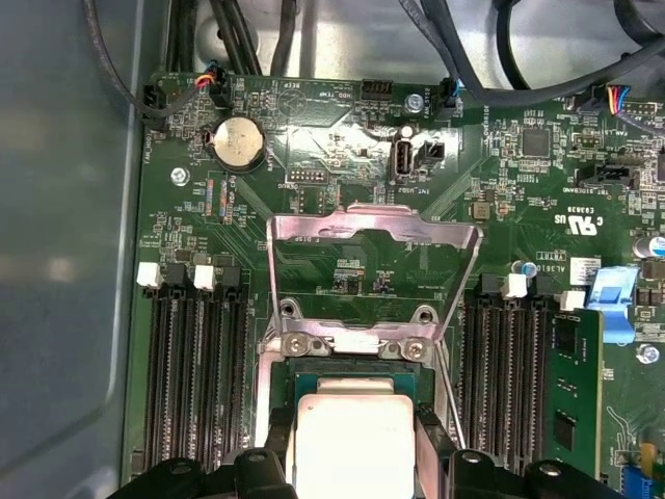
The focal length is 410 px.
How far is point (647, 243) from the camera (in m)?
0.16
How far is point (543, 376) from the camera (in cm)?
16.1
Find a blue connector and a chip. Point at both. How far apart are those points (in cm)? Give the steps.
Blue connector: at (610, 296), depth ~ 16.5 cm
Chip: at (534, 137), depth ~ 17.1 cm
Difference across the image ~ 7.1 cm
Depth difference = 17.1 - 16.5 = 0.6 cm
Distance = sqrt(difference across the image**2 + depth difference**2) = sqrt(7.1**2 + 0.6**2) = 7.1 cm
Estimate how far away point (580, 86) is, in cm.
16.4
